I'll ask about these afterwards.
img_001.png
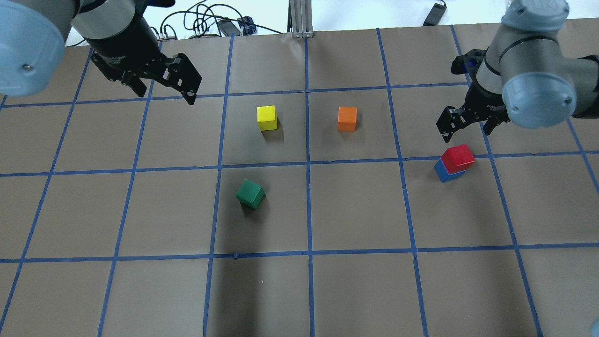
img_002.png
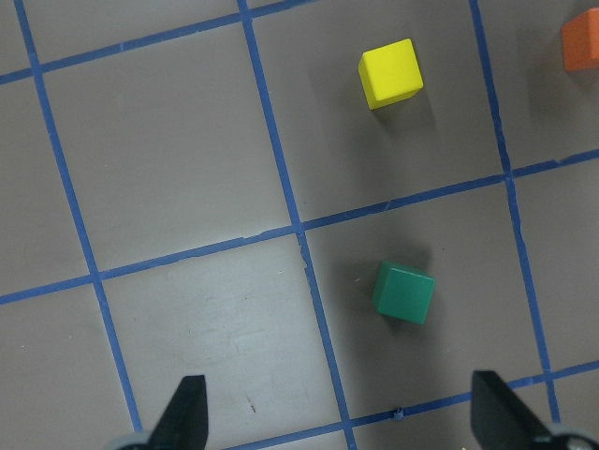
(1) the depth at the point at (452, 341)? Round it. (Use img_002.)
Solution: 51 cm.
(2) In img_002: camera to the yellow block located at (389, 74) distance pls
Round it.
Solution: 43 cm.
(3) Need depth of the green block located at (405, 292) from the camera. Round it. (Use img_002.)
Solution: 45 cm.
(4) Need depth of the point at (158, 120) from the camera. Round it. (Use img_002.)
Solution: 48 cm.
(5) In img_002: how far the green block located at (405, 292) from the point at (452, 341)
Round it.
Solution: 11 cm.
